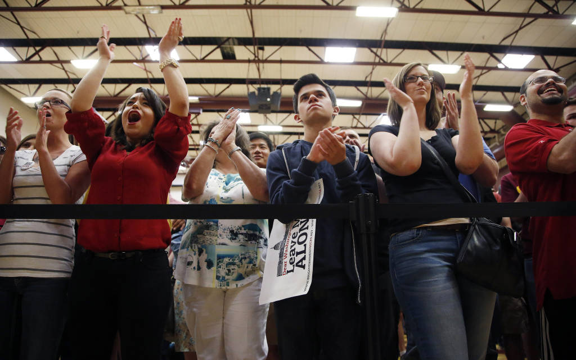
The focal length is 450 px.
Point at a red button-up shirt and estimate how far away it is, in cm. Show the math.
Position in the image: (128, 181)
Opposite edges: (119, 250), (166, 110)
Size in the image = √((166 − 119)² + (250 − 110)²) = 148 px
Actual size ≈ 54.3 cm
Distance = focal length × actual size / size in the image = 450 × 54.3 / 148 = 165.1 cm
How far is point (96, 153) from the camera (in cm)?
176.5
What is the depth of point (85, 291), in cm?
150.3
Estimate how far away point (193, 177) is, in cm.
188.5
